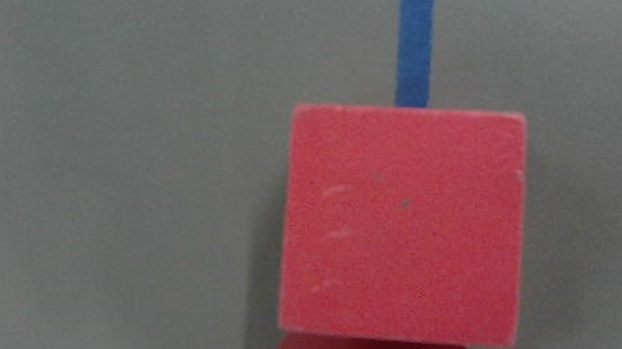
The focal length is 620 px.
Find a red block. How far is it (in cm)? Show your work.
Location: (403, 218)
Edge pixels: (286, 218), (521, 230)
Apparent span = sqrt((521 - 286)**2 + (230 - 218)**2) = 235 px
Actual span ~ 5.0 cm
Distance from the camera = focal length * actual span / apparent span = 620 * 5.0 / 235 = 13.2 cm
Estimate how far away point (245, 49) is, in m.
0.190
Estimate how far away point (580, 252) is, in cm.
18.0
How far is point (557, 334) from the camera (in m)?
0.179
